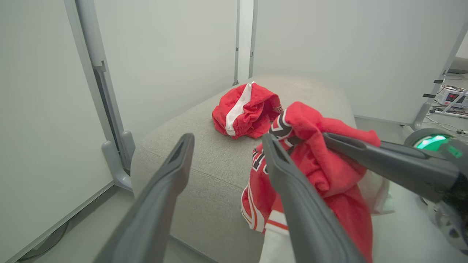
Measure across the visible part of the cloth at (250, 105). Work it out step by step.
Real size ≈ 12.6 cm
Opposite edges: (231, 136), (262, 87)
Size in the image = sqrt((262 - 231)^2 + (136 - 87)^2) = 58 px
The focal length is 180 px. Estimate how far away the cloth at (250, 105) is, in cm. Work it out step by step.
Depth = focal length * real size / size in the image = 180 * 12.6 / 58 = 39.1 cm
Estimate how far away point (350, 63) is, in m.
1.061
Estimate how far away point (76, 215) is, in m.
0.622
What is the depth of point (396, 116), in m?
1.095
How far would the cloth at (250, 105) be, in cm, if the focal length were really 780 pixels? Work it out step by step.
Depth = focal length * real size / size in the image = 780 * 12.6 / 58 = 169.4 cm
